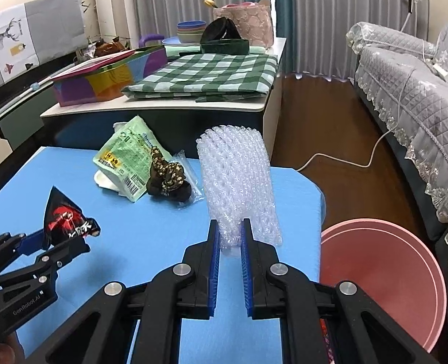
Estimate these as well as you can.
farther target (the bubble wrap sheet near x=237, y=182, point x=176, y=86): Point x=176, y=86
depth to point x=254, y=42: 69 cm
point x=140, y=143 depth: 33 cm
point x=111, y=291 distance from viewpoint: 6 cm
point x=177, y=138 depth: 36 cm
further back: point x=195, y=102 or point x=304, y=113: Point x=304, y=113
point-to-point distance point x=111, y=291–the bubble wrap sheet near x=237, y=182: 10 cm
